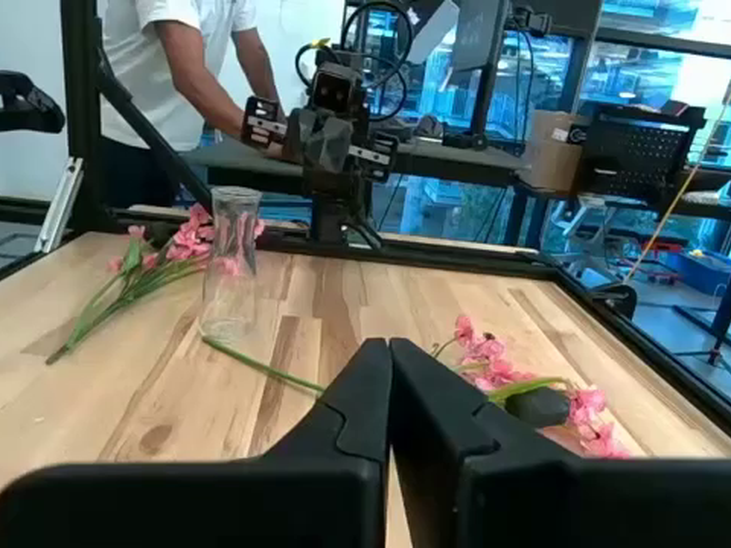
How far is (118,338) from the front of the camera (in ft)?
1.481

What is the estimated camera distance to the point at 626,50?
3.641 m

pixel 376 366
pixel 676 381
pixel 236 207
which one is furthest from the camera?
pixel 676 381

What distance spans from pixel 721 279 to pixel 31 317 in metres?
4.531

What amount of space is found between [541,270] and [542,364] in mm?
317

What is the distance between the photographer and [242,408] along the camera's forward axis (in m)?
0.382

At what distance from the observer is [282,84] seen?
3.019 m

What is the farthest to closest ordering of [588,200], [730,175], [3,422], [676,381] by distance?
[730,175], [588,200], [676,381], [3,422]

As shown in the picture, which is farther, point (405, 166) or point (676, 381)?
point (405, 166)

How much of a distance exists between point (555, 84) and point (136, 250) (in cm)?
361.5

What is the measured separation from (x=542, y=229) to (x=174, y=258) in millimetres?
3134

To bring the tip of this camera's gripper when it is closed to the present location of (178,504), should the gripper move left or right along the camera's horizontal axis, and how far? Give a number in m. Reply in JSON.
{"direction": "left", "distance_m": 0.019}

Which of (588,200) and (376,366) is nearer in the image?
(376,366)

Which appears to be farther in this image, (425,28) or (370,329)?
(425,28)

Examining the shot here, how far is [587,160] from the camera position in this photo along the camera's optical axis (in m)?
2.308

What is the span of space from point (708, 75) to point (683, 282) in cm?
156.8

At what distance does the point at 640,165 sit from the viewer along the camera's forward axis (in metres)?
2.295

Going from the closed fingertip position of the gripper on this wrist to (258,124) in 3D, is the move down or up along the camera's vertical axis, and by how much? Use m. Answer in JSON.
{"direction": "up", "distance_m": 0.197}

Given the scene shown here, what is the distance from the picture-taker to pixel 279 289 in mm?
615

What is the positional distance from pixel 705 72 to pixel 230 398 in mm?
4530

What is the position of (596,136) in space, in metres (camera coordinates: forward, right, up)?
(2.271, 1.041, 0.624)

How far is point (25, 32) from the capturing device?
2.584m

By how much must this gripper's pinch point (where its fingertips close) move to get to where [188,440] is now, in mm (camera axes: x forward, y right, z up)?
(230, -130, -98)

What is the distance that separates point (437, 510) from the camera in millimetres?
69

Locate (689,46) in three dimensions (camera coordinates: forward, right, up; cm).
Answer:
(366.2, 234.8, 165.5)

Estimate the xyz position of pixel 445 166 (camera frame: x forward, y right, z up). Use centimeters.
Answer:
(110.2, 17.6, 23.7)

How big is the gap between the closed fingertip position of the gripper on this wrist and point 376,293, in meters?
0.539
